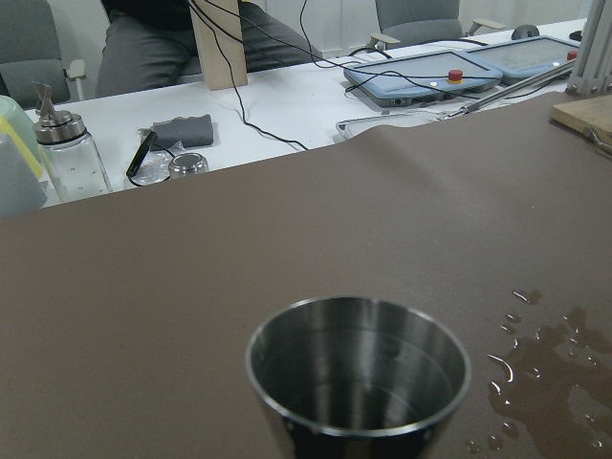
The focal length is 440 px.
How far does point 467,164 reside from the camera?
1.610ft

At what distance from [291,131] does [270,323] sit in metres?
0.678

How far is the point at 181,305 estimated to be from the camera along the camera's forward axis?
334mm

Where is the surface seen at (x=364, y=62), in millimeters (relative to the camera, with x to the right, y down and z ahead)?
(148, -431, 1130)

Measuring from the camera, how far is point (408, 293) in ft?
1.098

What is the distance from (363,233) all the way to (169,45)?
3.442 feet

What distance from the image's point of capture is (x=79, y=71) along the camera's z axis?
5.932 ft

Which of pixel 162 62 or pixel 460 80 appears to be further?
pixel 162 62

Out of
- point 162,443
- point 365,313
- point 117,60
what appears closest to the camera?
point 365,313

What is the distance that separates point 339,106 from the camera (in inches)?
36.62

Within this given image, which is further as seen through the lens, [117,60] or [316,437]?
[117,60]

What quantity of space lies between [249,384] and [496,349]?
0.529 ft

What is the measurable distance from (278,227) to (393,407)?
23.0 cm

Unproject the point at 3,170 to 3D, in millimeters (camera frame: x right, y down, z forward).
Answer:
(-318, -65, 465)

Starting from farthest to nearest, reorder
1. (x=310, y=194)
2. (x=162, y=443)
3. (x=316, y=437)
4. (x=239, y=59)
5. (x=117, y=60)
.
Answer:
(x=117, y=60), (x=239, y=59), (x=310, y=194), (x=162, y=443), (x=316, y=437)

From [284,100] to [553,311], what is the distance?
0.774 m

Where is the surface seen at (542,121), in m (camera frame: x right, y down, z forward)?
(0.305, -0.142, 0.574)

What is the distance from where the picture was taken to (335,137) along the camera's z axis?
808mm

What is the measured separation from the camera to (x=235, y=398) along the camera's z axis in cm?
26.9

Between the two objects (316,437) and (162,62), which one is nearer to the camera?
(316,437)

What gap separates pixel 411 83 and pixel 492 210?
587mm

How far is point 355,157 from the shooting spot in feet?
1.690

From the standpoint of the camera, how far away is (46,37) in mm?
1780
